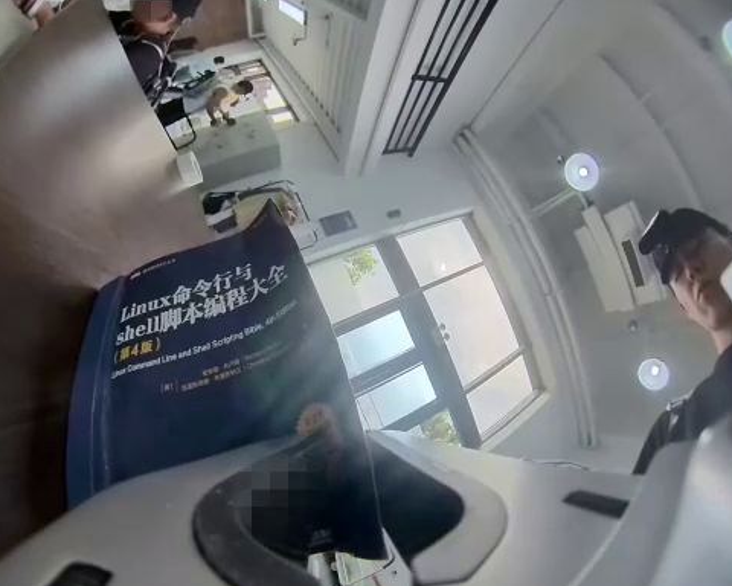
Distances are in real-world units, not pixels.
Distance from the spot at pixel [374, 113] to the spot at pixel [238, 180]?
about 6.6 feet

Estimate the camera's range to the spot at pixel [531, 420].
about 10.0 feet

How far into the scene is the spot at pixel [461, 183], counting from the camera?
about 12.8 feet

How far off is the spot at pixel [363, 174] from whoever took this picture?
about 10.9 feet

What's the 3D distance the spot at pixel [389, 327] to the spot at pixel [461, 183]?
about 9.5 feet

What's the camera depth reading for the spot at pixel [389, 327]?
about 10.4 feet

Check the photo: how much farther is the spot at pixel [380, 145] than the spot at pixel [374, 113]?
about 1.6 feet

